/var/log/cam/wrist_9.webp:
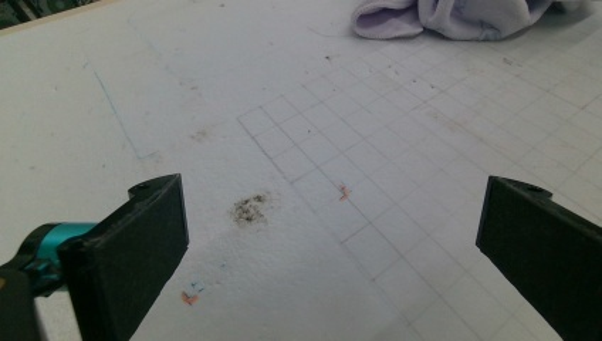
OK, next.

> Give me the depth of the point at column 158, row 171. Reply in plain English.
Around 198 millimeters.
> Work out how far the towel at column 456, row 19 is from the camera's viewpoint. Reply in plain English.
About 269 millimeters.
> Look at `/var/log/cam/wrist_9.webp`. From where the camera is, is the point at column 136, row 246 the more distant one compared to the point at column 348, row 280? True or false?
False.
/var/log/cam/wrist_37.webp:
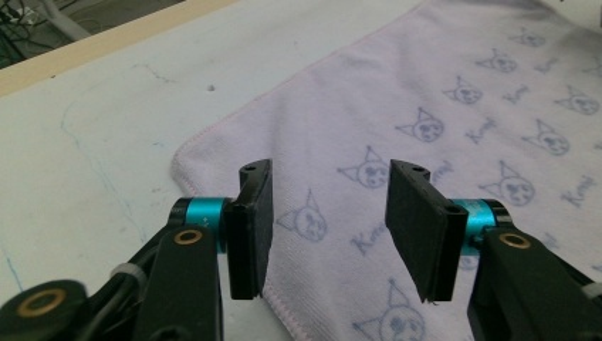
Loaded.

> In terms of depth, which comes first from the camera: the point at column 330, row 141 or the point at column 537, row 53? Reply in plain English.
The closer one is the point at column 330, row 141.
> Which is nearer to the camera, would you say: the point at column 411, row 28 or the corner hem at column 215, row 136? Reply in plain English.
The corner hem at column 215, row 136 is closer.
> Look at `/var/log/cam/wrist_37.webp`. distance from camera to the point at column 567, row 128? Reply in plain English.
Estimated at 204 millimeters.
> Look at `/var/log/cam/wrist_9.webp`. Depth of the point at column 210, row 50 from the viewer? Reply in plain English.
It's roughly 281 millimeters from the lens.
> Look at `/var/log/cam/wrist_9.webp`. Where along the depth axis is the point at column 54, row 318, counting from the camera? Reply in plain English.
The point at column 54, row 318 sits about 145 millimeters away.
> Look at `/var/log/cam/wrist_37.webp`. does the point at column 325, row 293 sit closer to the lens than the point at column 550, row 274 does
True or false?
False.
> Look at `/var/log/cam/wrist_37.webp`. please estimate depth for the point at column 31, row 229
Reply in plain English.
About 160 millimeters from the camera.
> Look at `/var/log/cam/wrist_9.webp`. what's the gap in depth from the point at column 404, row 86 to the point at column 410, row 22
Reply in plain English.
Just about 45 millimeters.
